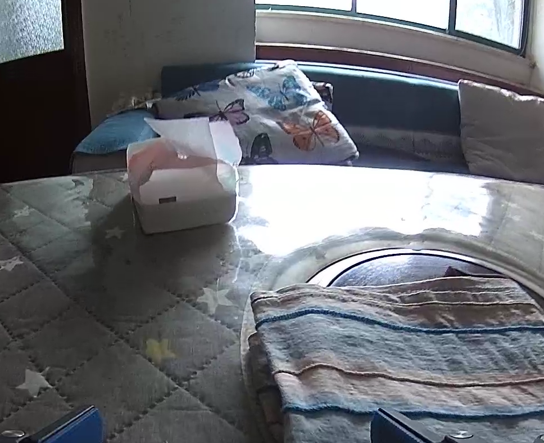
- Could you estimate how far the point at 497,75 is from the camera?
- 2.57 m
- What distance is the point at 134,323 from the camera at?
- 0.25 m
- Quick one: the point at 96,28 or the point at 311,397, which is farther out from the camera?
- The point at 96,28
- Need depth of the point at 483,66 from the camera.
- 2.54 m
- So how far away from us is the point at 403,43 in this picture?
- 2.43 m
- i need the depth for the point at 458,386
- 0.19 m
